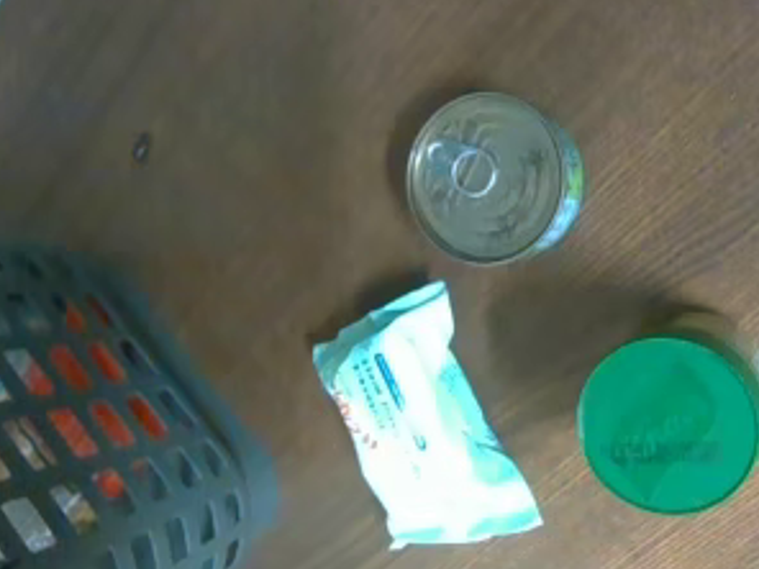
(1) Planning a pinch grasp on the tuna can at (496, 170): how wide is it? A rough figure will do. Answer in a sentence.
Solution: The real-world width of the tuna can at (496, 170) is close to 8 cm.
(2) Any idea how far the tuna can at (496, 170) is from the packet at (439, 470)? A rough figure will do. Answer in a sentence.
Solution: The distance of the tuna can at (496, 170) from the packet at (439, 470) is about 14 cm.
